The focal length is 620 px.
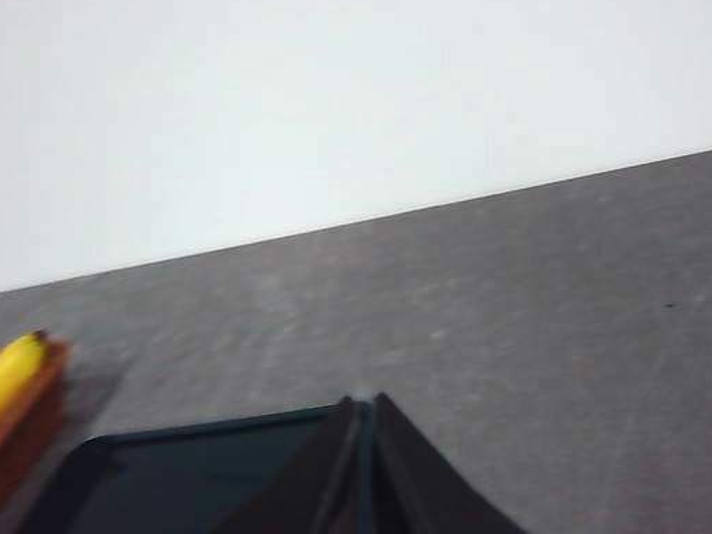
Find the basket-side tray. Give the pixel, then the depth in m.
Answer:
[186,498], 0.442 m

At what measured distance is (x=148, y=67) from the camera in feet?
2.421

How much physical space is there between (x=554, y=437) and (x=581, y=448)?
0.019 metres

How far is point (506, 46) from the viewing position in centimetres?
68.7

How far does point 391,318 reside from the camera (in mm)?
584

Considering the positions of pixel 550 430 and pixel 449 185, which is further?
pixel 449 185

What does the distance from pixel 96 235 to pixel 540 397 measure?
2.132 ft

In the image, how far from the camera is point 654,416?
0.401 m

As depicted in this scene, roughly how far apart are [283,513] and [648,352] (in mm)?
436

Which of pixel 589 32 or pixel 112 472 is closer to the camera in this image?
pixel 112 472

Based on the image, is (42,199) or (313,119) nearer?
(313,119)

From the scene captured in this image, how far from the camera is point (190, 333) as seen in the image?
0.659 metres

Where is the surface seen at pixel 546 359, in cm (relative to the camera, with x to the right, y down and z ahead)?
(14.5, 7.1, 47.5)

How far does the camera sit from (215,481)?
0.449 m

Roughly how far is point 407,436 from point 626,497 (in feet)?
1.016

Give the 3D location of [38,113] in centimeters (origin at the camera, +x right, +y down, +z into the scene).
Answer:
(-39.2, -19.0, 77.9)

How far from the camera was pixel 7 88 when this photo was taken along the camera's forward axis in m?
0.768

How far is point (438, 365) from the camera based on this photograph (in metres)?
0.505
